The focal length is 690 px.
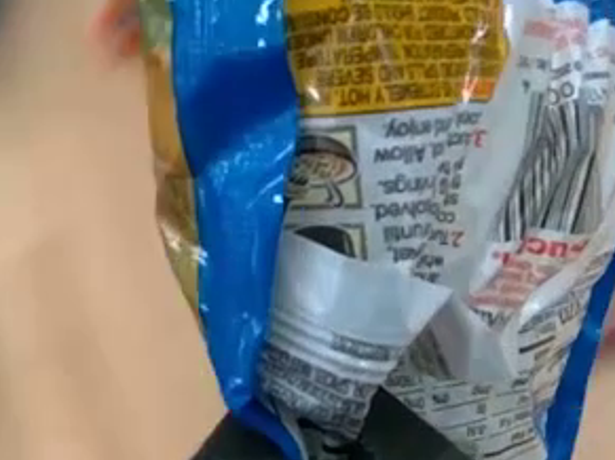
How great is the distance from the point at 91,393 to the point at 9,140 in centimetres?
14.7

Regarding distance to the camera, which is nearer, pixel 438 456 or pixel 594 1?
pixel 438 456

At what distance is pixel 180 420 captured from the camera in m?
0.303

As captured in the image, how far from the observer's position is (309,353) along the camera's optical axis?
0.255 feet

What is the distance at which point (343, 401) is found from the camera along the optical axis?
0.256 feet

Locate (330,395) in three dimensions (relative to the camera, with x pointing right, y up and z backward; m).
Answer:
(0.003, -0.019, -0.079)

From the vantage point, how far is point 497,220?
0.096 meters

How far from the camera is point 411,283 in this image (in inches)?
3.13

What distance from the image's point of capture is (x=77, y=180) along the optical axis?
344mm

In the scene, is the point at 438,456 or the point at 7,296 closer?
the point at 438,456

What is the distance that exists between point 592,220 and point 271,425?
0.064 m

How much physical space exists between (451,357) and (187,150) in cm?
5.0

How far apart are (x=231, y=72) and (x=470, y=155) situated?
3.3 centimetres

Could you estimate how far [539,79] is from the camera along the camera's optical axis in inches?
3.79

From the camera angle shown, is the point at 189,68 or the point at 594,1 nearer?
the point at 189,68

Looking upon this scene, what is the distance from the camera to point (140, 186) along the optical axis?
13.16 inches

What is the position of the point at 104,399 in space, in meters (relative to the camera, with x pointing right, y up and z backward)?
(-0.097, -0.082, -0.314)
